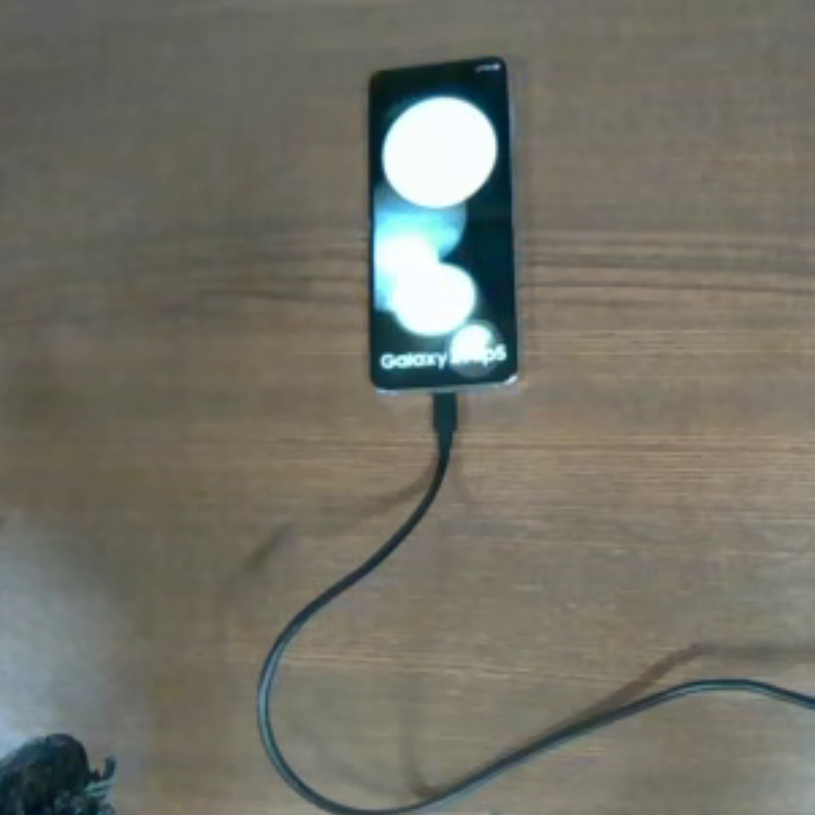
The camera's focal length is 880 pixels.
1. How much distance separates the camera from the phone? Use mm. A rough figure will do. Answer in JSON.
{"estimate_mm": 415}
2. How much is the width of the phone? Use mm. A rough figure will do. Answer in JSON.
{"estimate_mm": 69}
